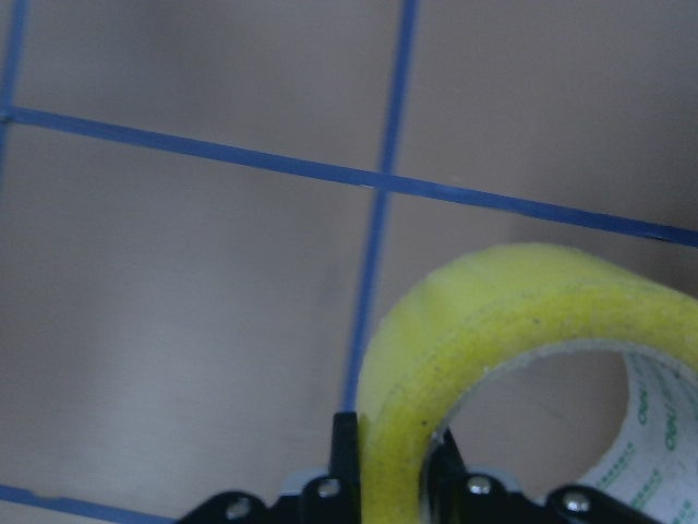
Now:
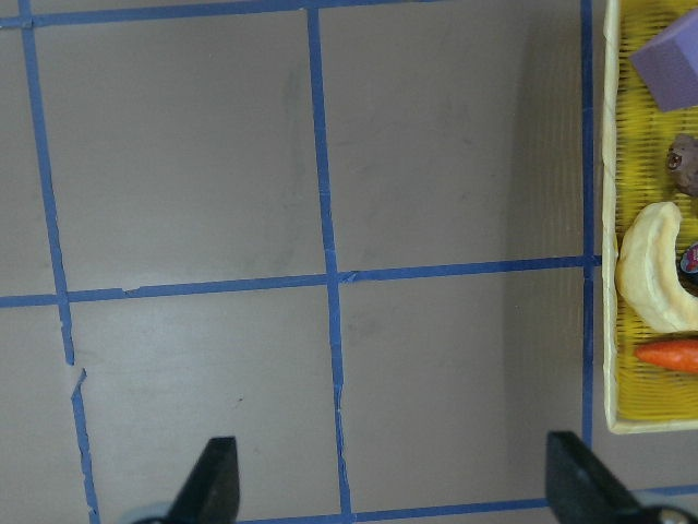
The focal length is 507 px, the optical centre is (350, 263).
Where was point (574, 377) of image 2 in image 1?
out of view
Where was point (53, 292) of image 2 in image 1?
out of view
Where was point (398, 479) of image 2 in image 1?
out of view
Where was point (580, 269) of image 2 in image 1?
out of view
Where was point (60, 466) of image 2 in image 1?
out of view
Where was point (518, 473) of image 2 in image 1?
out of view
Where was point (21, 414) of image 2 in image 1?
out of view
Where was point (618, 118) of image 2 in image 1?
out of view
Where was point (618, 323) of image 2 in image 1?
out of view
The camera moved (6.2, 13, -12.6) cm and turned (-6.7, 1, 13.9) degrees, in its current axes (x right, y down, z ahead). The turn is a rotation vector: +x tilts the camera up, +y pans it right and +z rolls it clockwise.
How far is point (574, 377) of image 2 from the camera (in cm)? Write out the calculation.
Match in image 1: out of view, so can't triangulate
Depth by eye ≈ 48.4 cm
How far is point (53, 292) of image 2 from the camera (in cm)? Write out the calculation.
Match in image 1: out of view, so can't triangulate
Depth by eye ≈ 46.0 cm
